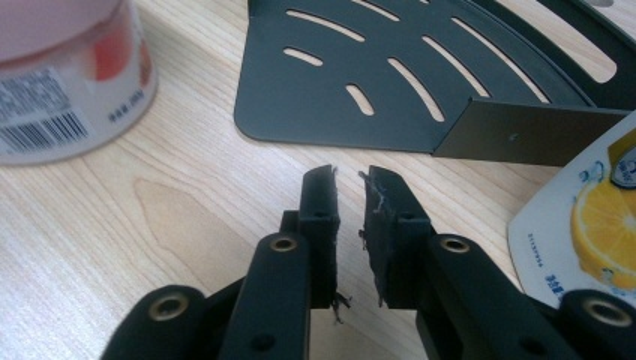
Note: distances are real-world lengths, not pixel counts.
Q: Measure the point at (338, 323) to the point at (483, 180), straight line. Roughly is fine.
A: It's about 10cm.
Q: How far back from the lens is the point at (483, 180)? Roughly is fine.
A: Somewhere near 17cm.
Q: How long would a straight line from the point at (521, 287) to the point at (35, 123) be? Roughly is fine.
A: I get 20cm.
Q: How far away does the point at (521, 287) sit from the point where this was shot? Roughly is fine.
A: I'd estimate 14cm.
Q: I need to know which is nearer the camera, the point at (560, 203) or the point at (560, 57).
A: The point at (560, 203) is closer.
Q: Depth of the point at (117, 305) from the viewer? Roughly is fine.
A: About 11cm from the camera.
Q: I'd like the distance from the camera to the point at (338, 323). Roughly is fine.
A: I'd estimate 12cm.
